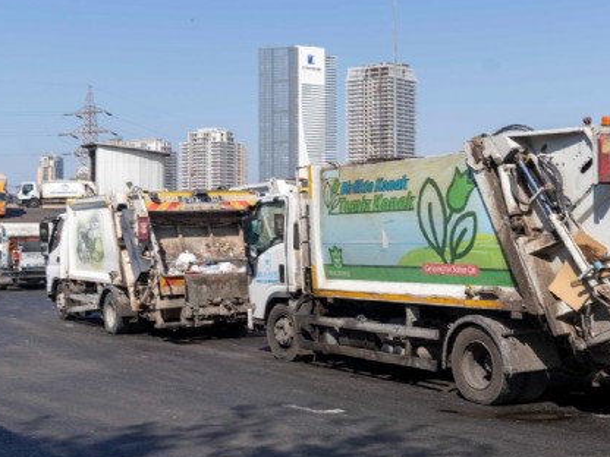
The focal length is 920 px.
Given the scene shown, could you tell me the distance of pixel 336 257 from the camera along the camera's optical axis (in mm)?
11633

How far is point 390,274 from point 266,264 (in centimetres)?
304

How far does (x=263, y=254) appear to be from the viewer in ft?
43.7

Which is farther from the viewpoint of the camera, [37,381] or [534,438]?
[37,381]

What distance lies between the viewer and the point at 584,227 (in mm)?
8309

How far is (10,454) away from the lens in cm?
755

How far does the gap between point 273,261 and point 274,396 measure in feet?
10.6

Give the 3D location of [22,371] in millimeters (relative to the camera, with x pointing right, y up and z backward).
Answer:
(-3664, -1859, -12444)

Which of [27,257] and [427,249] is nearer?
[427,249]

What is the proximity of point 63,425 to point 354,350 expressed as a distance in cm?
392

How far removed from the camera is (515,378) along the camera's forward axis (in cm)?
892

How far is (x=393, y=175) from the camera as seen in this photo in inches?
414

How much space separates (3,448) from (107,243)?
9.51m

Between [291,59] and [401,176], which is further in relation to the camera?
[291,59]

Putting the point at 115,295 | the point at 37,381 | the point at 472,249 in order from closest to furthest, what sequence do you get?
the point at 472,249 < the point at 37,381 < the point at 115,295

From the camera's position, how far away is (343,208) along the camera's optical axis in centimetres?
1146

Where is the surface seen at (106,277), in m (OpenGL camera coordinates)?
(-3.62, -0.89, -17.31)

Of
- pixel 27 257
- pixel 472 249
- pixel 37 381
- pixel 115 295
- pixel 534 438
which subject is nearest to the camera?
pixel 534 438

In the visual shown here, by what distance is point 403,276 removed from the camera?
1042cm

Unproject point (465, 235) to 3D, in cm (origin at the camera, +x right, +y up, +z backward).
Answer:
(165, -7, -940)

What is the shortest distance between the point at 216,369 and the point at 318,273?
6.23 feet

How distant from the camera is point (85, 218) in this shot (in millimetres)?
18283

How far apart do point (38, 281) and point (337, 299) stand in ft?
79.2
